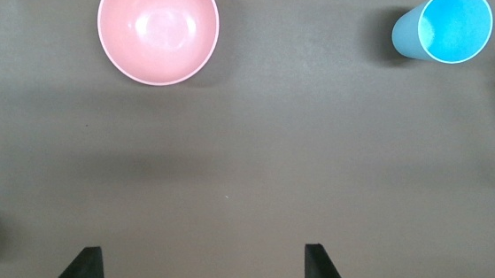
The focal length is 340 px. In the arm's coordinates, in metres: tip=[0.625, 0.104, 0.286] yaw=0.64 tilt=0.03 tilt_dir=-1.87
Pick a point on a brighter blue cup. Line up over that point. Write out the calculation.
Brighter blue cup: pixel (447, 29)
Where the gripper would land: (222, 140)
Offset right in the image ≈ 0.273 m
Offset up in the image ≈ 0.135 m
Image right, in the arm's axes = (cos(yaw), sin(yaw)) = (cos(0.64), sin(0.64)) = (0.802, 0.597)
Image up, in the arm's axes = (-sin(yaw), cos(yaw)) = (-0.597, 0.802)
Move = offset right · image right + offset up · image up = 0.273 · (0.802, 0.597) + 0.135 · (-0.597, 0.802) = (0.138, 0.271) m
Goal = tip + move = (0.625, 0.104) + (0.138, 0.271) = (0.763, 0.375) m
Length of the move = √(0.138² + 0.271²) = 0.304 m
Already lined up (within 0.02 m)? 0.304 ≥ 0.02, so no
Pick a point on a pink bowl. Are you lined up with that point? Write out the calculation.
Pink bowl: pixel (158, 12)
Where the gripper would land: (222, 140)
Offset right in the image ≈ -0.074 m
Offset up in the image ≈ 0.161 m
Image right, in the arm's axes = (cos(yaw), sin(yaw)) = (cos(0.64), sin(0.64)) = (0.802, 0.597)
Image up, in the arm's axes = (-sin(yaw), cos(yaw)) = (-0.597, 0.802)
Move = offset right · image right + offset up · image up = -0.074 · (0.802, 0.597) + 0.161 · (-0.597, 0.802) = (-0.155, 0.085) m
Goal = tip + move = (0.625, 0.104) + (-0.155, 0.085) = (0.470, 0.189) m
Length of the move = √((-0.155)² + 0.085²) = 0.177 m
Lined up (within 0.02 m)? 0.177 ≥ 0.02, so no
